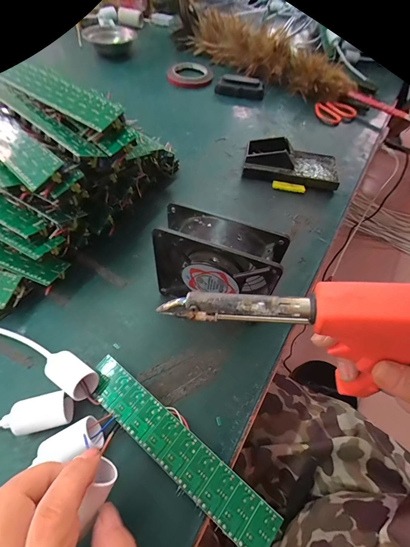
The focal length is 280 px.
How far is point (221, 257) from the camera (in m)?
0.274
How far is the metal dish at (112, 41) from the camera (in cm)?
73.2
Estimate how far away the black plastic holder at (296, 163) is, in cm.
46.4
